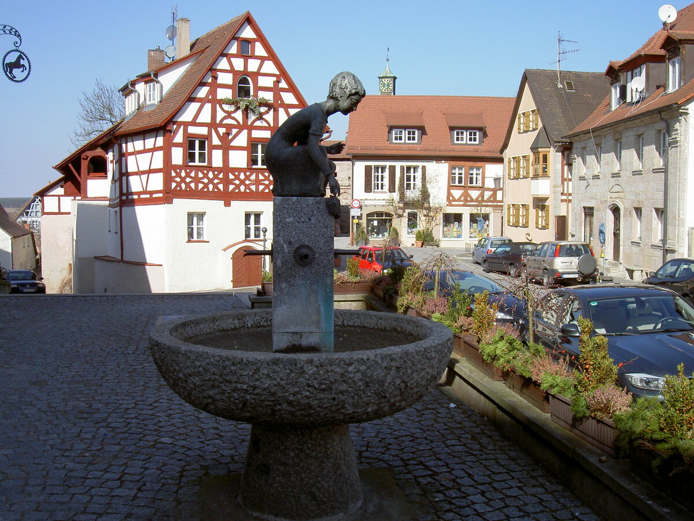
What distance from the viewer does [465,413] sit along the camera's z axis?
24.4 feet

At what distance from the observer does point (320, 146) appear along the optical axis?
17.0 ft

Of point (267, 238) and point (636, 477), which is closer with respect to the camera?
point (636, 477)

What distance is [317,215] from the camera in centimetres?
497

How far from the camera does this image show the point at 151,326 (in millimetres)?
13648

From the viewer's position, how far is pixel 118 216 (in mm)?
33000

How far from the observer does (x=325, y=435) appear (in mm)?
4629

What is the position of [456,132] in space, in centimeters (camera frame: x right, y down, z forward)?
(752, -884, 5028)

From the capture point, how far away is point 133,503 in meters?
5.03

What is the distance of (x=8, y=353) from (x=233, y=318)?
249 inches

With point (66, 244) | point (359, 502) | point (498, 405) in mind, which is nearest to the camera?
point (359, 502)

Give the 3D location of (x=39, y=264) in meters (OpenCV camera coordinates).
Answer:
(-29.56, 0.42, 69.94)

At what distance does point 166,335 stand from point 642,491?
3.08 meters

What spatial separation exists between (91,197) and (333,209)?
116 ft

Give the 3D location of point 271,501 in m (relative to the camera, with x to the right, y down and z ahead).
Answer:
(-0.48, 1.53, 4.61)

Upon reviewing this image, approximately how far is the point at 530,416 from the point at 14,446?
14.3ft

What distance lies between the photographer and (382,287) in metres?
14.3

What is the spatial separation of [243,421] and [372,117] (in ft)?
156

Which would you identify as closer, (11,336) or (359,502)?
(359,502)

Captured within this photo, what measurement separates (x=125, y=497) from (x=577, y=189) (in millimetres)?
32466

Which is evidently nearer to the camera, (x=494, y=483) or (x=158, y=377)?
(x=494, y=483)

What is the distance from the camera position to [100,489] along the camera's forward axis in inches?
207

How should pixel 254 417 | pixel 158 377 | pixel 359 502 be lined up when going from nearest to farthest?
pixel 254 417, pixel 359 502, pixel 158 377
